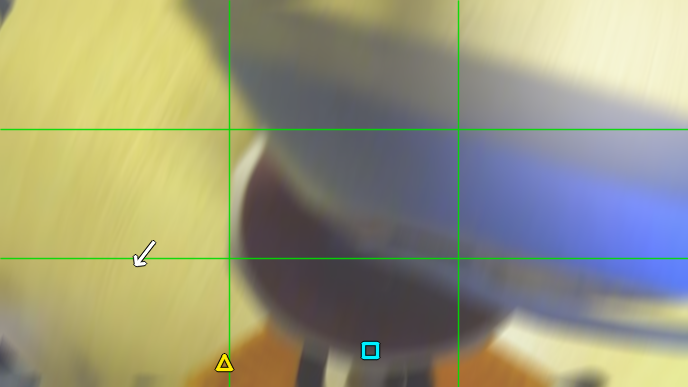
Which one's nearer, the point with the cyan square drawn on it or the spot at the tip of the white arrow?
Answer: point with the cyan square drawn on it
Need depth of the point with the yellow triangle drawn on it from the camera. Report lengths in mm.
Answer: 101
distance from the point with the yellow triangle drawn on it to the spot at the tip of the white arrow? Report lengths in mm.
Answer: 155
